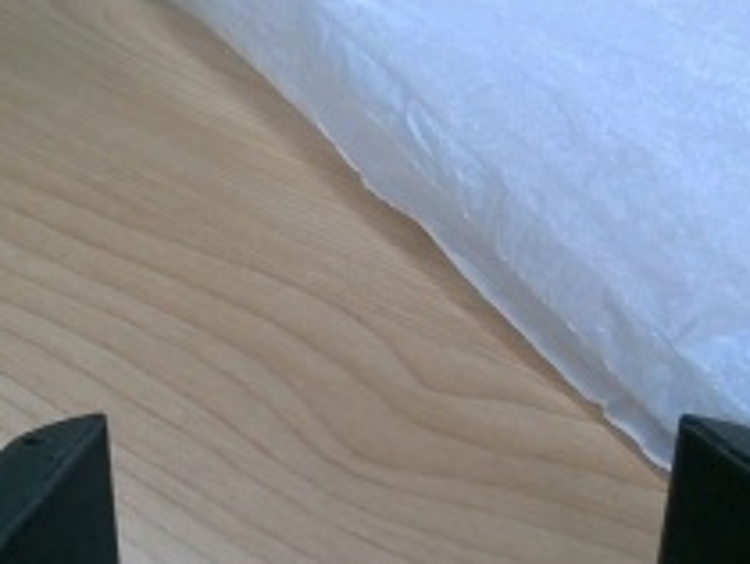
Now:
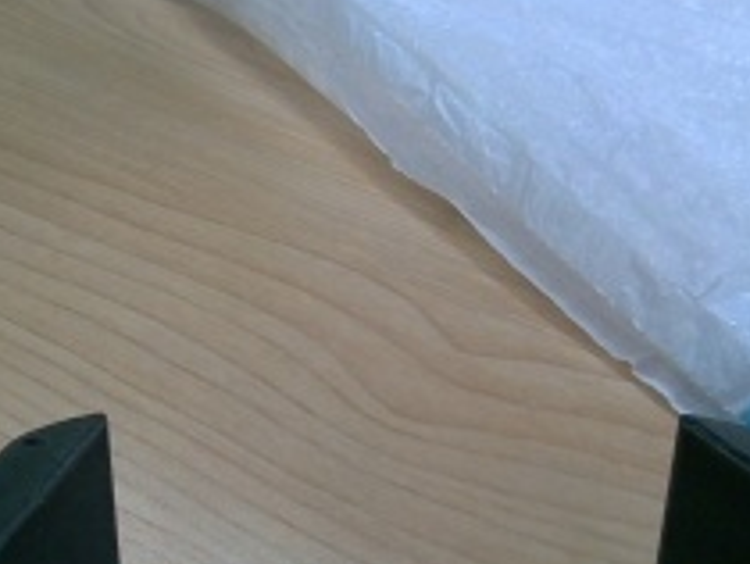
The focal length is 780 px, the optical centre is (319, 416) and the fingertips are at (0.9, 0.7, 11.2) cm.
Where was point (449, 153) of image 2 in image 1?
[421, 175]
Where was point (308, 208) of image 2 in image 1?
[275, 230]
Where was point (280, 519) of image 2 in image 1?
out of view
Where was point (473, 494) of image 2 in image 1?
[435, 546]
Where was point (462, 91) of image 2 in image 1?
[435, 109]
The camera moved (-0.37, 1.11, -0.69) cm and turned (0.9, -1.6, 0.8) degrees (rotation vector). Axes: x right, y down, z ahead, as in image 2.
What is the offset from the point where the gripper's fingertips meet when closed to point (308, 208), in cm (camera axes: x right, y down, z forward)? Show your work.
Match in image 1: (275, 230)
Lens distortion: small
Without the rotation = (275, 230) rotated by (-0.9, 1.6, -0.8) degrees = (294, 244)
Shift in y = 244 - 208 = 36 px
Pixels from centre = 244 - 416 = -172 px
Depth = (focal length · move down - pixels from centre · move ahead) / shift = (780 · 1.11 - (-172) · (-0.69)) / 36 = (865.8 - 118.68) / 36 = 747.12 / 36 = 20.8 cm
Right of the camera = (x - centre x) · depth / focal length = (308 - 319) · 20.8 / 780 = -0.3 cm
Down from the camera = (y - centre y) · depth / focal length = (208 - 416) · 20.8 / 780 = -5.5 cm
Offset = (right, down, depth) - fingertips = (-0.3, -5.5, 20.8) - (0.9, 0.7, 11.2) = (-1.2, -6.2, 9.6) cm
If I closed now, would that point be between the fingertips? no
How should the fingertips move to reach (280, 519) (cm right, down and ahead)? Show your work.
Match in image 1: out of view, so can't triangulate
Depth ≈ 14.5 cm
Right of the camera = (x - centre x) · depth / focal length = (280 - 319) · 14.5 / 780 = -0.7 cm
Down from the camera = (y - centre y) · depth / focal length = (519 - 416) · 14.5 / 780 = 1.9 cm
Offset = (right, down, depth) - fingertips = (-0.7, 1.9, 14.5) - (0.9, 0.7, 11.2) = (-1.6, 1.2, 3.3) cm
If I closed now, would that point be between the fingertips? no
